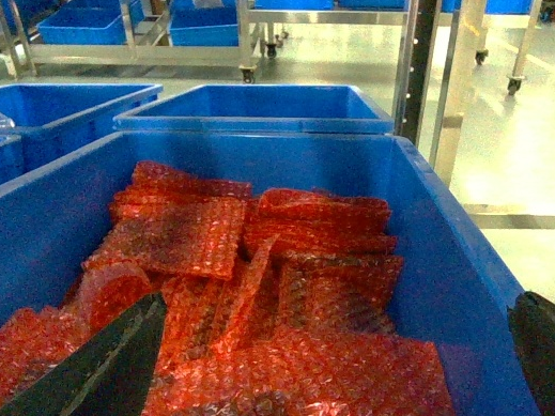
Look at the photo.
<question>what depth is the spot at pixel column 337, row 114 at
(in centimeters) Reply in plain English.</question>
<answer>The z-distance from the camera to the spot at pixel column 337, row 114 is 93.9 cm.</answer>
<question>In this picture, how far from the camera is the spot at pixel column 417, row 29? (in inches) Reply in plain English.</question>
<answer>Looking through the camera, the spot at pixel column 417, row 29 is about 27.6 in away.</answer>
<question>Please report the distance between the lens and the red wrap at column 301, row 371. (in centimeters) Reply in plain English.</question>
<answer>The red wrap at column 301, row 371 appears at a camera distance of 24.5 cm.</answer>
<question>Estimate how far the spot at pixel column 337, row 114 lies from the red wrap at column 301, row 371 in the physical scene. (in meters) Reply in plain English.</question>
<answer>In the real scene, the red wrap at column 301, row 371 and the spot at pixel column 337, row 114 are separated by 0.765 m, point to point.</answer>
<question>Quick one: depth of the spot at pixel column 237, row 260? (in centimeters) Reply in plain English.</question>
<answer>The estimated depth of the spot at pixel column 237, row 260 from the camera is 39.2 cm.</answer>
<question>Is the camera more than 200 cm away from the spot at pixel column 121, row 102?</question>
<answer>No</answer>
